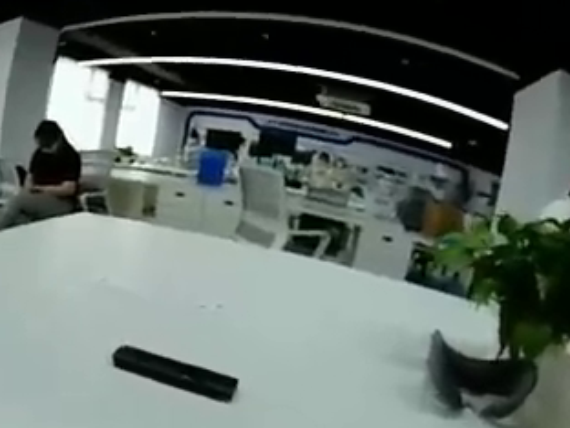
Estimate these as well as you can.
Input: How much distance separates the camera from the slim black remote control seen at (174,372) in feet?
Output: About 1.3ft.
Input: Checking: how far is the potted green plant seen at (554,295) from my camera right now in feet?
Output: About 1.4ft.
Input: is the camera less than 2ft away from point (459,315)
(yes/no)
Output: No.
